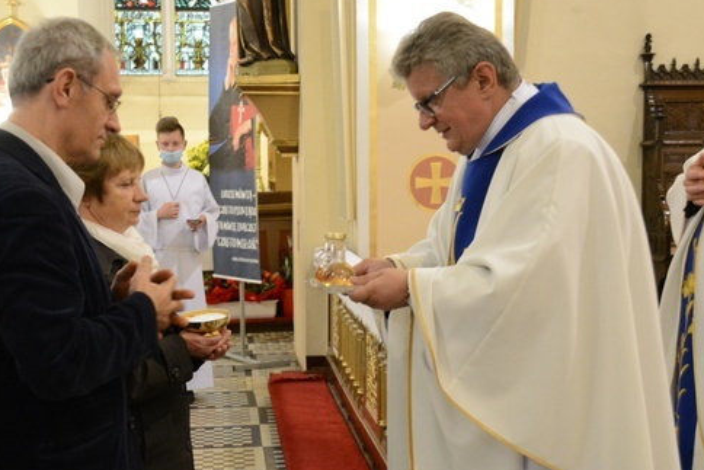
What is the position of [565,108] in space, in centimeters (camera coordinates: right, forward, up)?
(51, 222, 30)

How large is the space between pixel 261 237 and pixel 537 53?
4.11 metres

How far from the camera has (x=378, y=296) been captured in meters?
2.17

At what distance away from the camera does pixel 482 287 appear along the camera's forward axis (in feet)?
6.71

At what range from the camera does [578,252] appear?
2.04 meters

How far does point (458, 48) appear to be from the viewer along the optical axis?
2152 millimetres

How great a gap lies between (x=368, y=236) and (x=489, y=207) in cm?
239

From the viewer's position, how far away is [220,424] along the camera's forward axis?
18.2 ft

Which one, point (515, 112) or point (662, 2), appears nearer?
point (515, 112)

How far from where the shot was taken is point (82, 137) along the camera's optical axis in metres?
1.77

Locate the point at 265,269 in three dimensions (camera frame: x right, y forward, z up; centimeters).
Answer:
(-87, 928, -35)

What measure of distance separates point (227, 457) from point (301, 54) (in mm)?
2687

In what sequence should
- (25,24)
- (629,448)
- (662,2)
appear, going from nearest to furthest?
(629,448), (662,2), (25,24)

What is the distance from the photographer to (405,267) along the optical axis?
258 centimetres

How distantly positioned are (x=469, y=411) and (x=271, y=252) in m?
7.37

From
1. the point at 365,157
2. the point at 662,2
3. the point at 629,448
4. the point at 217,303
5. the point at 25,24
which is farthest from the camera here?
the point at 25,24

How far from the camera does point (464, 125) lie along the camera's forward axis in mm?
2241

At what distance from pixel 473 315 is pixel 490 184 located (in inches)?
14.0

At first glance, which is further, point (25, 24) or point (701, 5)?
point (25, 24)

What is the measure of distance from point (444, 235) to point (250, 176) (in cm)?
418

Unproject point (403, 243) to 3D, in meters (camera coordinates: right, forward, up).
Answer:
(0.26, 4.62, -0.04)

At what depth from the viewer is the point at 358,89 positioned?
15.7 ft
